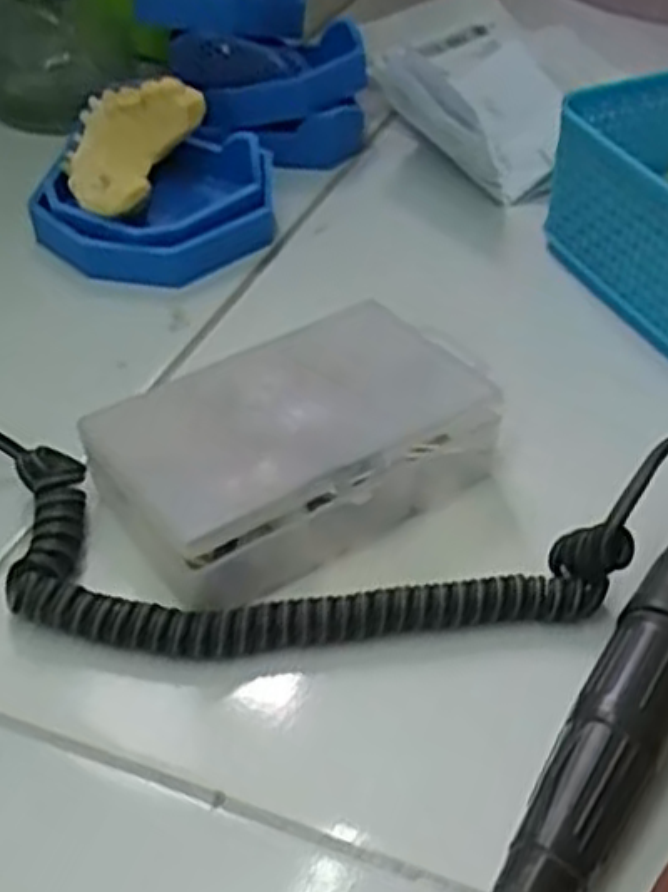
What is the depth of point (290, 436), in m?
0.321
